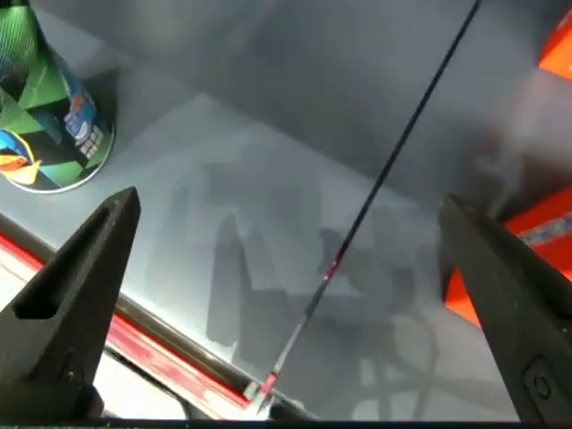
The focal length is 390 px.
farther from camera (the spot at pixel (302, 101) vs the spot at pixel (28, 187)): The spot at pixel (302, 101).
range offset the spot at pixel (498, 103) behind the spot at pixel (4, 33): 4.8 inches.
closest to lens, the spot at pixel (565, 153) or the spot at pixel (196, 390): The spot at pixel (196, 390).
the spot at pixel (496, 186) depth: 9.6 inches.
